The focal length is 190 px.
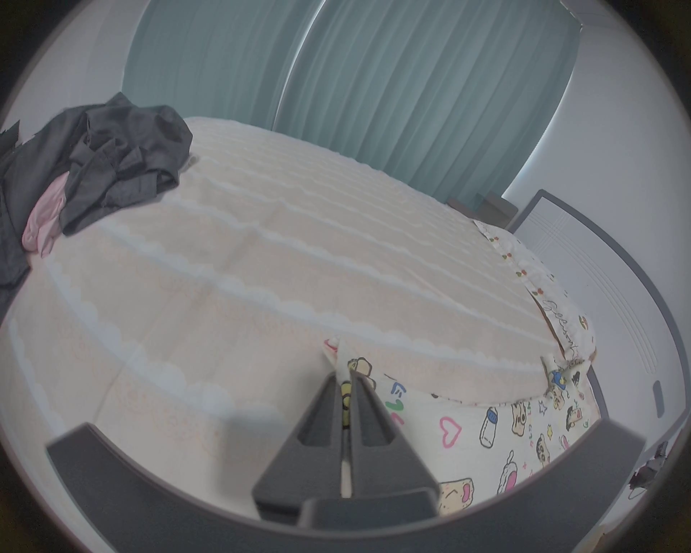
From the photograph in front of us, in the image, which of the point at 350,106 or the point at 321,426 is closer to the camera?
the point at 321,426

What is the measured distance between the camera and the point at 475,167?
1.029 m

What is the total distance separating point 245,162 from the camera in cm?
31.1

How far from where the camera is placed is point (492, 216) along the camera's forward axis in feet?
3.436

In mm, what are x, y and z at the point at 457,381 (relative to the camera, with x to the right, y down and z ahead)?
(103, 95, 139)

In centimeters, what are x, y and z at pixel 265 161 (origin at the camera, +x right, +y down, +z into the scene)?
(-17.6, -25.6, 35.4)

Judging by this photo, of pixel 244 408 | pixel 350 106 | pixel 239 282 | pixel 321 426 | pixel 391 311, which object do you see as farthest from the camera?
pixel 350 106

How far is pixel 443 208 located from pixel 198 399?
96.4 cm

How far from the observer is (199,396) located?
72 millimetres

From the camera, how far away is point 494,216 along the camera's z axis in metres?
1.031

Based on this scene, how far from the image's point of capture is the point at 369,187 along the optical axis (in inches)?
19.23

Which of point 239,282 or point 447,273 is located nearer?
point 239,282

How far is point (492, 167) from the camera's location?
1.000 meters

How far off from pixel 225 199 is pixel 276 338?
0.192 metres

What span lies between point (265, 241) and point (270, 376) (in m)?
0.126

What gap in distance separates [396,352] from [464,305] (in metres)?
0.162

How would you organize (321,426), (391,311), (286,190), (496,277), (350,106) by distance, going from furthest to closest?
1. (350,106)
2. (496,277)
3. (286,190)
4. (391,311)
5. (321,426)

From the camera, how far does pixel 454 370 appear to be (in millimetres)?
147

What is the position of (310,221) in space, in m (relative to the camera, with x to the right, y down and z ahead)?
(-0.044, -0.071, 0.232)

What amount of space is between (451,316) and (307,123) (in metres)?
1.237

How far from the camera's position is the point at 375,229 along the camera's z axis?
0.289m

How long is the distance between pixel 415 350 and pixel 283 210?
0.727 feet

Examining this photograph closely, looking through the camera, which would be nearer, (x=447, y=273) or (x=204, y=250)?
(x=204, y=250)
